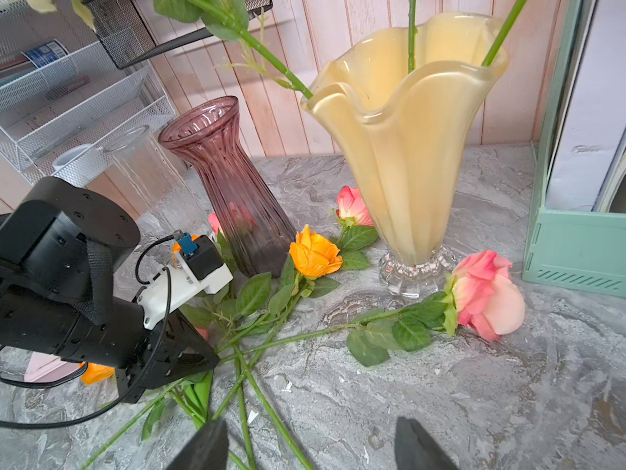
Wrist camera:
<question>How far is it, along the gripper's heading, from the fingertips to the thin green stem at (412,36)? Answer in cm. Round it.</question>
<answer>25cm.</answer>
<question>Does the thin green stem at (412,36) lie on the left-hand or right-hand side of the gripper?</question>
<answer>Right.</answer>
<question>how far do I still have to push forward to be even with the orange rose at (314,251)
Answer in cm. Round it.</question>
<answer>28cm.</answer>
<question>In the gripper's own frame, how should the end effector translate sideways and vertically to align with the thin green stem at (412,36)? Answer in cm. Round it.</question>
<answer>Right 8cm and up 14cm.</answer>
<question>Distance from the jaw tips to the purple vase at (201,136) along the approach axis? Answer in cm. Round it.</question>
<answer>27cm.</answer>
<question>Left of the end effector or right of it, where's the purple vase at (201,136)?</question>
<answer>Left.</answer>
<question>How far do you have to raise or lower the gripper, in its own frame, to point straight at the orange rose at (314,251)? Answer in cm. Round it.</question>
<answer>Down 7cm.</answer>
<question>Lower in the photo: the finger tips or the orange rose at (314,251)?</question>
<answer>The finger tips.</answer>
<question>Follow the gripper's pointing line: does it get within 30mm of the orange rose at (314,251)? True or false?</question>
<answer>False.</answer>
